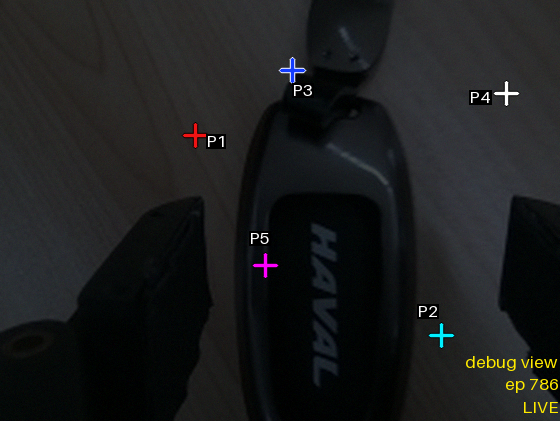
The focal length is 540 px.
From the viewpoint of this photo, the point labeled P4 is 137 mm away.
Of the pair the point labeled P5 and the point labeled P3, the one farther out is the point labeled P3.
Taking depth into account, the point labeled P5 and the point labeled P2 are 49 mm apart.
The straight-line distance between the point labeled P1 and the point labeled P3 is 31 mm.
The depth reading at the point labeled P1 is 145 mm.
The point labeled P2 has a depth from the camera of 133 mm.
